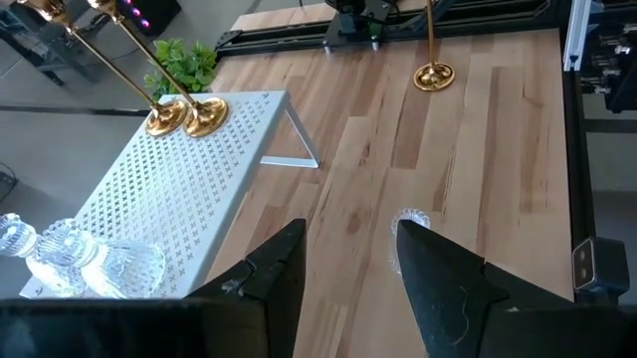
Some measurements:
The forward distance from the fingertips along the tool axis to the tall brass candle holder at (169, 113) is 0.37 metres.
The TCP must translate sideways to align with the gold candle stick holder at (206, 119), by 0.16 metres to the left.
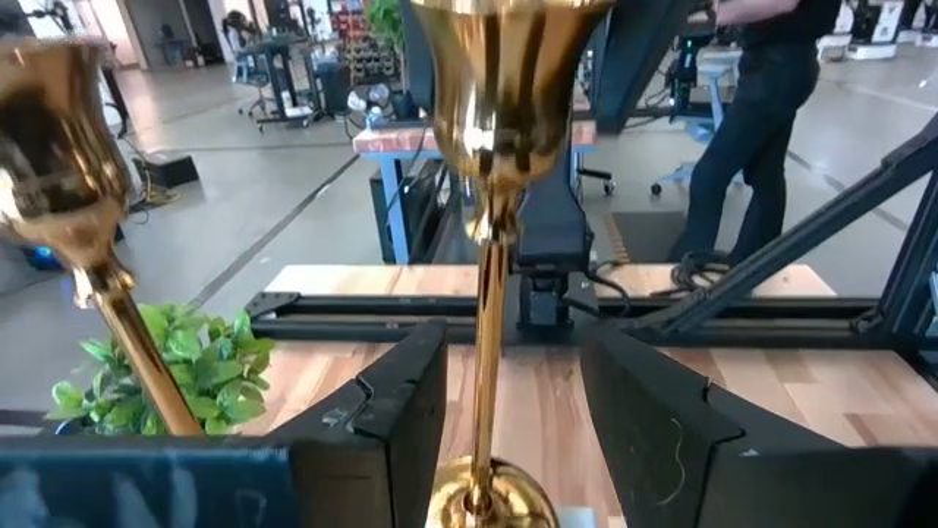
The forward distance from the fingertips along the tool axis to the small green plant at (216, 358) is 0.22 metres.
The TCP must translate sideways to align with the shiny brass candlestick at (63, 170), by 0.08 metres to the left.
